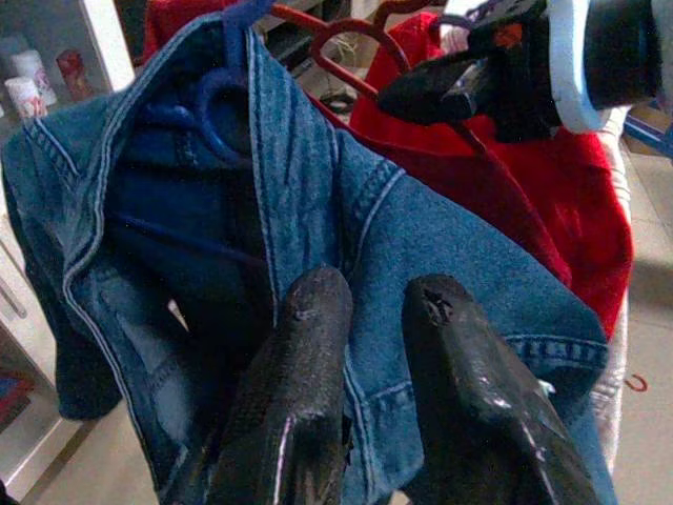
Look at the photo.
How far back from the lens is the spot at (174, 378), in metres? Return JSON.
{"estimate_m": 0.227}
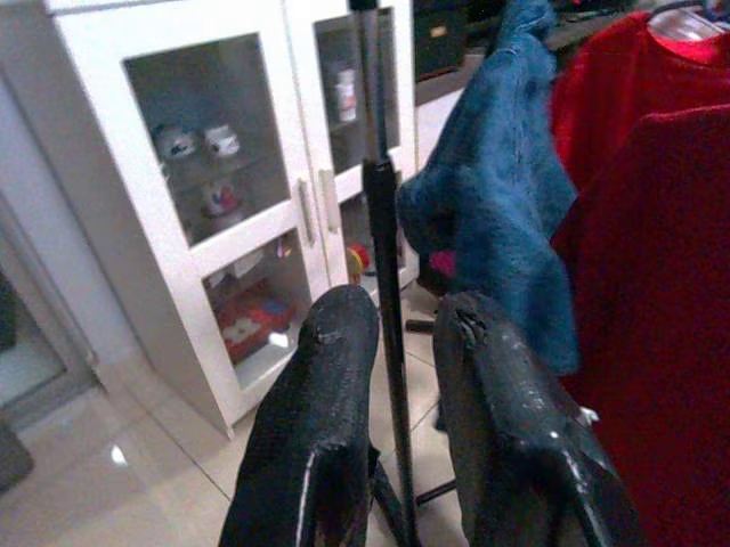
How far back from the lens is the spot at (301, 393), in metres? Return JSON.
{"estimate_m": 0.066}
